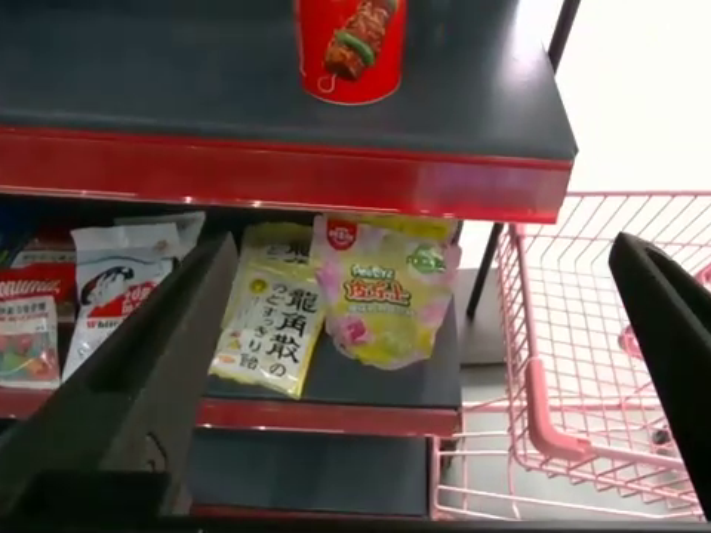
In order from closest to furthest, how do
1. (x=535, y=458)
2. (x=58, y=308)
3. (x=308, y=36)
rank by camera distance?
(x=308, y=36), (x=535, y=458), (x=58, y=308)

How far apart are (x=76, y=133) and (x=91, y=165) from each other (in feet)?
0.061

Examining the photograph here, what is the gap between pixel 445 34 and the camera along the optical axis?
37.4cm

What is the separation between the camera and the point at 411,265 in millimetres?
541

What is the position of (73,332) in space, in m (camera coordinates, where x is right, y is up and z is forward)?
(-0.378, -0.089, 0.667)

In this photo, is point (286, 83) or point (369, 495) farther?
point (369, 495)

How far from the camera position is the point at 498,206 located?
29.6 cm

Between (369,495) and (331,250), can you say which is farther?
(369,495)

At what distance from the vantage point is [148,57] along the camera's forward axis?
1.114ft

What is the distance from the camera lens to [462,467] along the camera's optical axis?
1032mm

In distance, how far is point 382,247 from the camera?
0.549 meters

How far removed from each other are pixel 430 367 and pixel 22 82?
1.730 feet

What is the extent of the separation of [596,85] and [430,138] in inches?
84.92

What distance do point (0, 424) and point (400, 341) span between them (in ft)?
2.920

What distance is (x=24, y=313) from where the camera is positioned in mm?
662

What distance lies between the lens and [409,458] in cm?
96.9

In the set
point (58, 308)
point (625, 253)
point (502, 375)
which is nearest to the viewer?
point (625, 253)

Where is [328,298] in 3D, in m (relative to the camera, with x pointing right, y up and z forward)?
(-0.034, -0.039, 0.599)

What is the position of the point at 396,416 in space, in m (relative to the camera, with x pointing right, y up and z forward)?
(0.053, -0.197, 0.630)

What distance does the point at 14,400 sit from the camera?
649 millimetres

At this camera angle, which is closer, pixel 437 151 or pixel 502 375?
pixel 437 151

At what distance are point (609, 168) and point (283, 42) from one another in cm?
172.3

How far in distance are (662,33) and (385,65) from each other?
2.737m
